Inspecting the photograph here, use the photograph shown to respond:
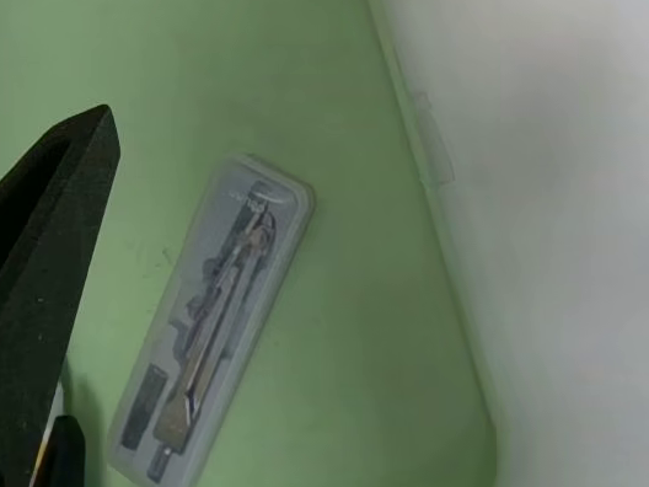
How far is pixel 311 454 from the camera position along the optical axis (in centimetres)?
28.4

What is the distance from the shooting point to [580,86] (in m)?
0.238

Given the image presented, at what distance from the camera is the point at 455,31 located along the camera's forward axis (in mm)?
251

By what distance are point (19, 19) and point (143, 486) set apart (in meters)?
0.187

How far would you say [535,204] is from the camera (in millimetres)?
247

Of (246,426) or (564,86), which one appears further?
(246,426)

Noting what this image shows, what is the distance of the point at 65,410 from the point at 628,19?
25.3 cm

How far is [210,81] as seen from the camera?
0.285m

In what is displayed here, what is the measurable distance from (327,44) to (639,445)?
16.0 cm

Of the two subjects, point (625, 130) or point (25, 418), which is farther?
point (625, 130)

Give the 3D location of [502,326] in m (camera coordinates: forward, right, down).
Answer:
(0.255, 0.057, 0.026)

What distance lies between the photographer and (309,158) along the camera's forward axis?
10.75 inches

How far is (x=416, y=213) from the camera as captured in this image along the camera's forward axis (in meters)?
0.260

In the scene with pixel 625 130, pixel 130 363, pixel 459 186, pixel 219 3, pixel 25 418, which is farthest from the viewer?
pixel 130 363

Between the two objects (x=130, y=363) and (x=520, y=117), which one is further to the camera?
(x=130, y=363)

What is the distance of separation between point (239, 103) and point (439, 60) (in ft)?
0.241

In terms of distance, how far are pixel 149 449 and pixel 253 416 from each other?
0.039 m

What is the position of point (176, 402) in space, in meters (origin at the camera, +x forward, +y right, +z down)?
(0.288, -0.052, 0.055)

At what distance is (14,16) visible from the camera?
31.6 centimetres

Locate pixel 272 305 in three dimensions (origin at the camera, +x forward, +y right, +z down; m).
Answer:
(0.283, -0.018, 0.021)

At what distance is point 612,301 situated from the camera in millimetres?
241

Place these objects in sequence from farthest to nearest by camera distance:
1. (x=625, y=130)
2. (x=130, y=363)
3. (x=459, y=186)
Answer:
(x=130, y=363), (x=459, y=186), (x=625, y=130)
